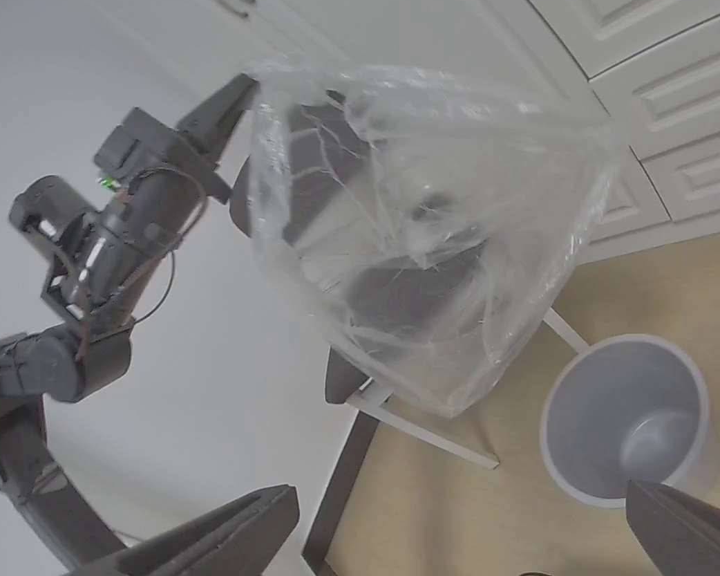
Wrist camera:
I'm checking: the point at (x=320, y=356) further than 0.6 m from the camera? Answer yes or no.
yes
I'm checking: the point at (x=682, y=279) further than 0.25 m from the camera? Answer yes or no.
yes
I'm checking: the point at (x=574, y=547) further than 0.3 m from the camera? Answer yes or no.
yes
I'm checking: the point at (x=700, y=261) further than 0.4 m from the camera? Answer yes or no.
yes
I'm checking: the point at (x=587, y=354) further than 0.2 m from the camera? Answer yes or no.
yes
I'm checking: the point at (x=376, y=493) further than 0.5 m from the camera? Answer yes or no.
yes
